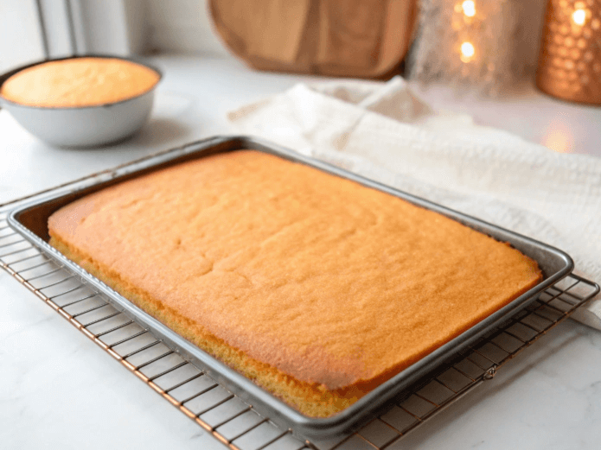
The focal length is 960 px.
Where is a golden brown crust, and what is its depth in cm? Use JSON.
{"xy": [290, 272], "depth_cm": 59.1}
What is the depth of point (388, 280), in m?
0.59
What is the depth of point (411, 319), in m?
0.55
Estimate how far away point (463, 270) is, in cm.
59.9
